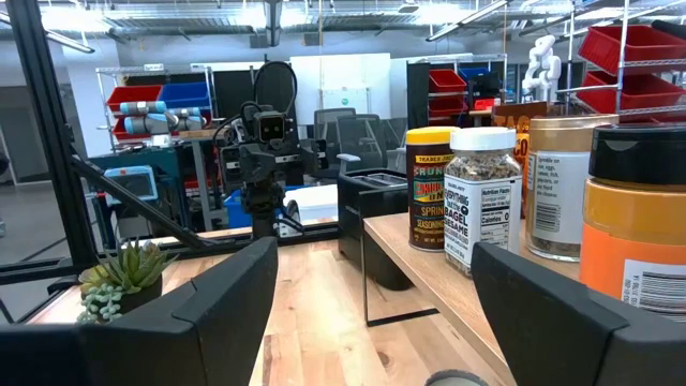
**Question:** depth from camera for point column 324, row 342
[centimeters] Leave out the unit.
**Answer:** 42.8

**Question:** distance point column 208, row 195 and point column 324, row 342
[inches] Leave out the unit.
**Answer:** 97.4

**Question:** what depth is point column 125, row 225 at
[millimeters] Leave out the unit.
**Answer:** 2560

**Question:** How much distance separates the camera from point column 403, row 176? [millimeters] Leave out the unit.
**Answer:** 655

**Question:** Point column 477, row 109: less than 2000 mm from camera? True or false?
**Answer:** False

